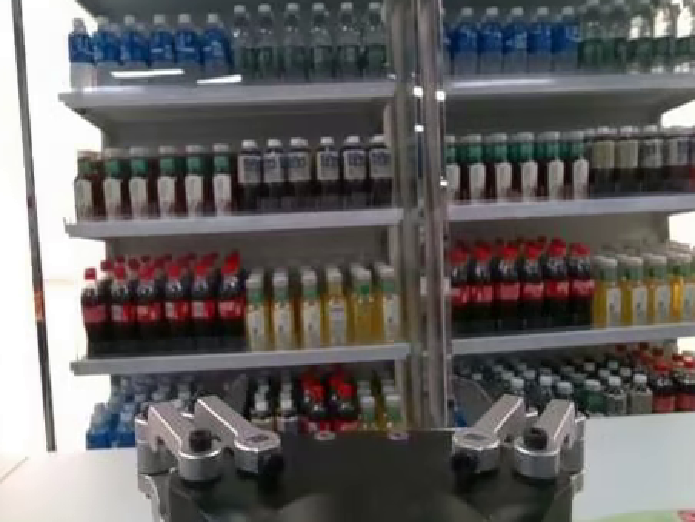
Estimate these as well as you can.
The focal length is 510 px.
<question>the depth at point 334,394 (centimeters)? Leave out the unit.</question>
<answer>138.1</answer>
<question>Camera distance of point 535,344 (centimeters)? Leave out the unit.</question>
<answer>139.7</answer>
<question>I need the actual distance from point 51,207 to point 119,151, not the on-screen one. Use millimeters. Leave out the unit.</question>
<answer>639</answer>
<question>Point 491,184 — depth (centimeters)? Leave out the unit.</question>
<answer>142.4</answer>
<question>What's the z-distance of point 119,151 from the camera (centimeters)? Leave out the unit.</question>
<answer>132.0</answer>
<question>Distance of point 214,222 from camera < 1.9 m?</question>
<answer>yes</answer>
